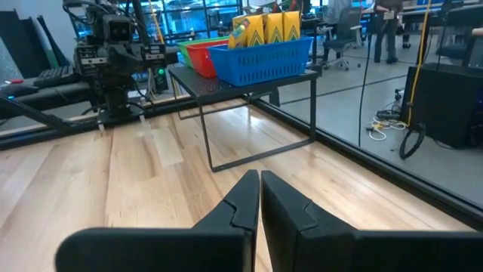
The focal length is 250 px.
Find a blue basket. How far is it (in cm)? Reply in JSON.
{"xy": [250, 65], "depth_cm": 36.2}
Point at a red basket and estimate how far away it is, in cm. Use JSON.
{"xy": [204, 67], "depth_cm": 45.9}
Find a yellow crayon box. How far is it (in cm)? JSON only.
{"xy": [272, 18], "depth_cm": 37.0}
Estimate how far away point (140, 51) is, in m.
0.52
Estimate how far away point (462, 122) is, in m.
1.86
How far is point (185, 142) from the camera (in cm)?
53.9
